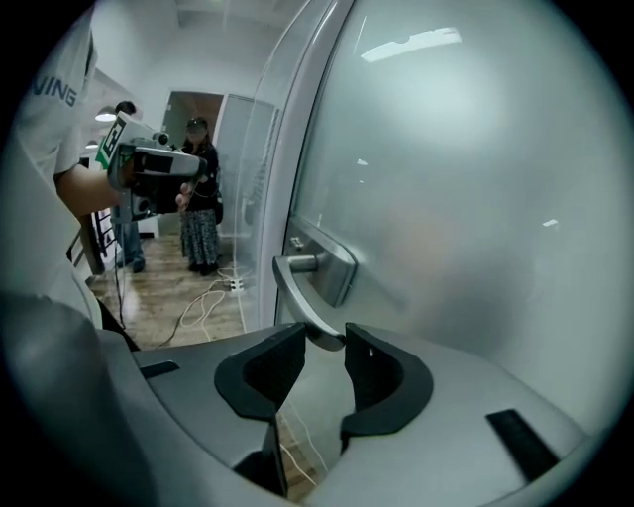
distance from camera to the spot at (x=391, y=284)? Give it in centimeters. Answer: about 12.7 cm
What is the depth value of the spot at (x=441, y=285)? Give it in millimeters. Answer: about 92 mm
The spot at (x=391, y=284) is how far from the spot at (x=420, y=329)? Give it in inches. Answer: about 1.8 in
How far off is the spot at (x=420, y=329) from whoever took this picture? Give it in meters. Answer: about 0.103 m
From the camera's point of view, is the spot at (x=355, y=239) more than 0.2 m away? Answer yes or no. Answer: no
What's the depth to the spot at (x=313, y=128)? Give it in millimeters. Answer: about 208 mm
